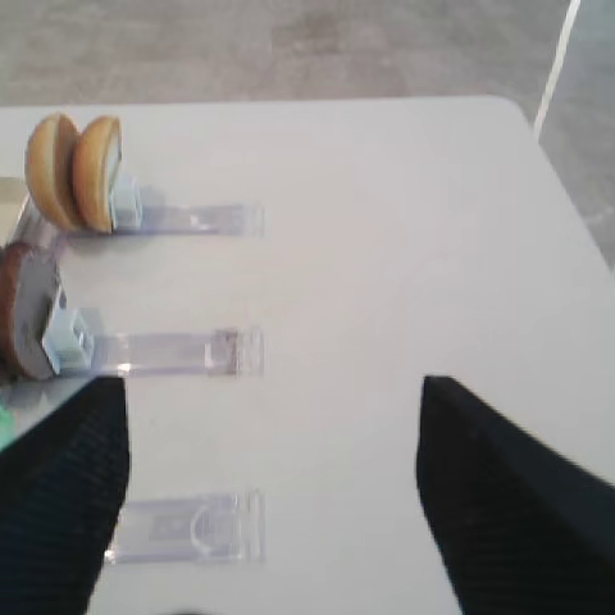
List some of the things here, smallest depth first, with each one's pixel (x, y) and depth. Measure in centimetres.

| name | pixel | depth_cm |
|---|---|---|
| clear plastic rail | [218, 528] | 35.6 |
| clear plastic rail | [233, 352] | 44.4 |

